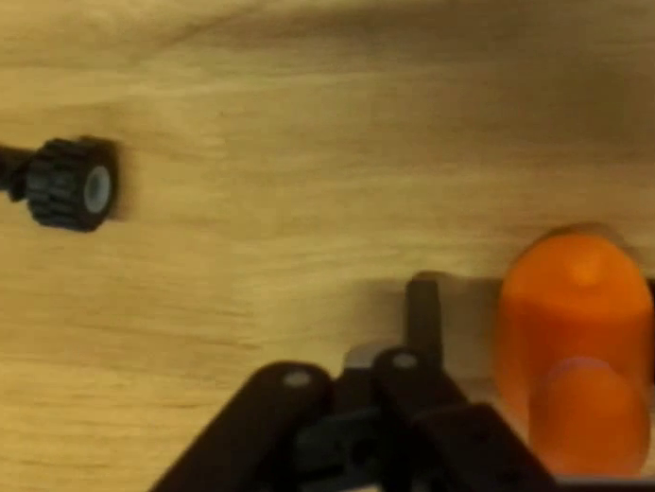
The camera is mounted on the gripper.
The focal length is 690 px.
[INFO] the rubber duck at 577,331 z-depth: 140 mm
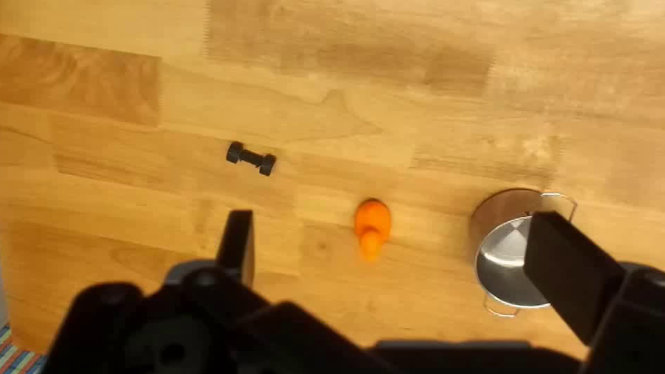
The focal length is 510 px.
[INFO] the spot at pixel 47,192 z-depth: 600 mm
